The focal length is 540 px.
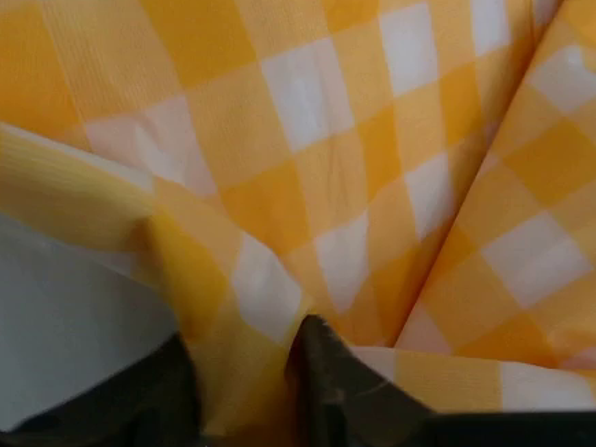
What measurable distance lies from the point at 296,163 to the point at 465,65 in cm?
8.3

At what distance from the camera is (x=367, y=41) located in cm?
16.5

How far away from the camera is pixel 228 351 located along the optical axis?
0.114 meters

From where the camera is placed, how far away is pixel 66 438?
0.211 ft

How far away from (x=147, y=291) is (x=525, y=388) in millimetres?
106

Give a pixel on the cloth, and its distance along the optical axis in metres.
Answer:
(366, 136), 0.168 metres

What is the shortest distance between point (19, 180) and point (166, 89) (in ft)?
0.135

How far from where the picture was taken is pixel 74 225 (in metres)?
0.115

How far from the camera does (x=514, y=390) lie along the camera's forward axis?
0.472ft

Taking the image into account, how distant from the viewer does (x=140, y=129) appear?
12.8 centimetres

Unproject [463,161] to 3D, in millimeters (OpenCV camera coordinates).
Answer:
(61, -23, 201)

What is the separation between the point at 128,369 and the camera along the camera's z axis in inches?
3.83

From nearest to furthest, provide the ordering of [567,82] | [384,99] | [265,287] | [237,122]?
[265,287]
[237,122]
[384,99]
[567,82]

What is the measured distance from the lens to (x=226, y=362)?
114 millimetres

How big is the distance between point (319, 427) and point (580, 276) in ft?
0.408

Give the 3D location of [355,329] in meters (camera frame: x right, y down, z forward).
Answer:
(0.019, 0.035, 0.174)

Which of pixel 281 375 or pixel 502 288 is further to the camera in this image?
pixel 502 288

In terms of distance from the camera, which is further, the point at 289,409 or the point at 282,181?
the point at 282,181
